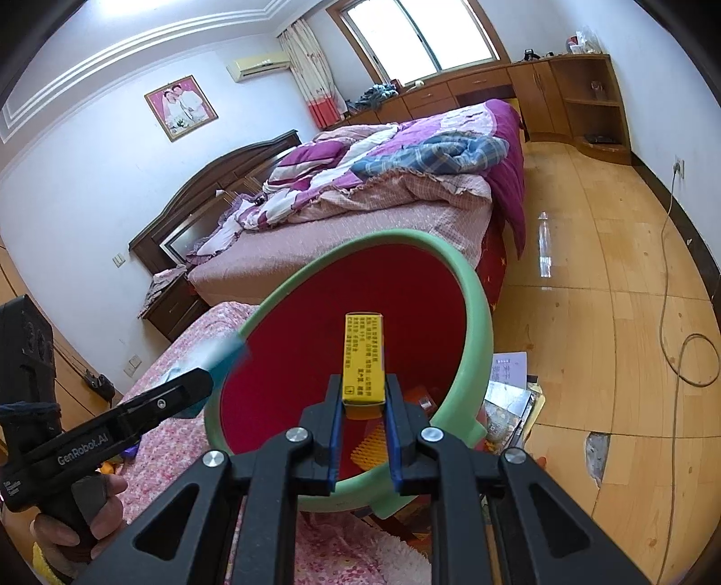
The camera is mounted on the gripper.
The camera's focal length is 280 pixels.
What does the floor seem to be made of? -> It seems to be made of wood or wood-look boards.
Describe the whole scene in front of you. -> You are in a bedroom with a rumpled bed, a dark wooden headboard, and wooden cabinets below a bright window. Your gripper holds a small yellow box near a bin with a green rim and red interior, while a hand holding another gripper is visible at the left. A framed picture and an air conditioner are on the wall, and a cable trails across the floor on the right.
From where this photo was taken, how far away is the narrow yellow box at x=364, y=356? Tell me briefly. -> Measured from the camera, the narrow yellow box at x=364, y=356 is 11 centimeters away.
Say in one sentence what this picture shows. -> A gripper is holding a small yellow box in front of a round green-rimmed bin with a red inside, in a bedroom with an unmade bed.
